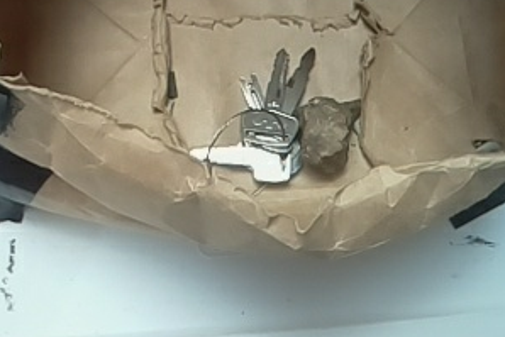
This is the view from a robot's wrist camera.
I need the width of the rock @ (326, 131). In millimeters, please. 22 millimeters
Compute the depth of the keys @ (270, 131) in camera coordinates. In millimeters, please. 280 millimeters
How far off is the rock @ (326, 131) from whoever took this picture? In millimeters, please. 261 millimeters
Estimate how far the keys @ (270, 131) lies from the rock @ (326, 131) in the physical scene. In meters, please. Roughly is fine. 0.03 meters
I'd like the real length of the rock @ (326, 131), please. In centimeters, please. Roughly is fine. 4 centimeters
